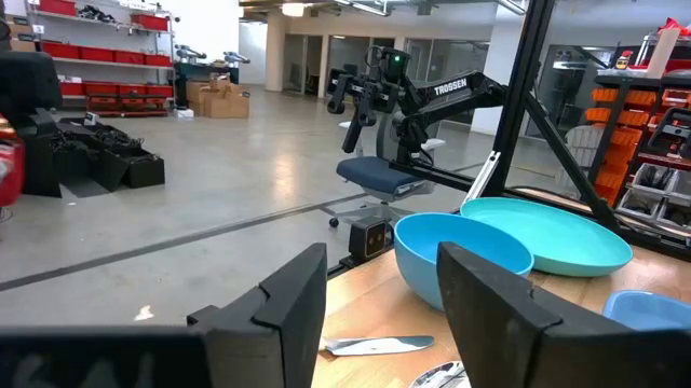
What's the distance to pixel (114, 172) from the camera position?
Approximately 8.7 feet.
What's the distance to pixel (160, 18) from the camera position?
Approximately 14.2 feet.
What's the distance to pixel (411, 336) from the camera position?
Approximately 1.1 feet.
